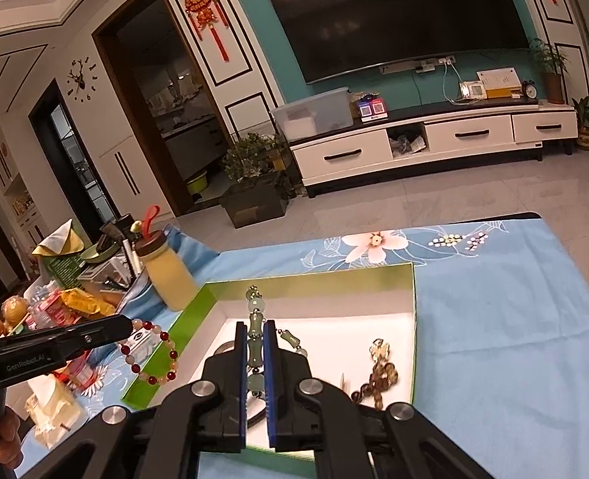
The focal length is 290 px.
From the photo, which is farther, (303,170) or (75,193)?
(75,193)

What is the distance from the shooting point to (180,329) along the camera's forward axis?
339mm

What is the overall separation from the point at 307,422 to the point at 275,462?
167mm

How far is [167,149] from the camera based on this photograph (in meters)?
2.668

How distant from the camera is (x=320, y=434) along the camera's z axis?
0.200 ft

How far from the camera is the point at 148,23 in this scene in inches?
89.64

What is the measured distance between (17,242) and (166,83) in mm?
3330

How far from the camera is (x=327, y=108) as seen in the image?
163.6 centimetres

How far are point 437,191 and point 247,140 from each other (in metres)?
1.283

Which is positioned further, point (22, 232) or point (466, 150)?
point (22, 232)

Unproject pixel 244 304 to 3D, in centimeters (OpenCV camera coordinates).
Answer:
(-6.8, 8.9, 39.5)

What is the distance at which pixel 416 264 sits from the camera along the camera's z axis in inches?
15.56

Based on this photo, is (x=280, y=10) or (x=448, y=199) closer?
(x=448, y=199)

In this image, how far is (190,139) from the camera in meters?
3.238

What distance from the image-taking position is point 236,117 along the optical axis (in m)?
2.065

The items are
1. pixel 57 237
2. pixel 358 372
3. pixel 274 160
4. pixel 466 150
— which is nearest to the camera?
pixel 358 372

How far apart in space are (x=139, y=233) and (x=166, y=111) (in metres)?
3.943

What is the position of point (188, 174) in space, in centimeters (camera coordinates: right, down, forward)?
(-118.4, -75.1, 314.5)

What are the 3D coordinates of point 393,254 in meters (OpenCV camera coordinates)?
(0.155, 0.021, 0.438)

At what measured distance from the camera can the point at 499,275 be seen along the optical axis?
315 millimetres

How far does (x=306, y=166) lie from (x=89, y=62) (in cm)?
245.4

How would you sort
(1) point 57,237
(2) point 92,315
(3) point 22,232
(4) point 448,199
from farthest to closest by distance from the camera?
(3) point 22,232
(4) point 448,199
(1) point 57,237
(2) point 92,315

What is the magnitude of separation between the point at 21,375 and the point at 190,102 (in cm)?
438.4
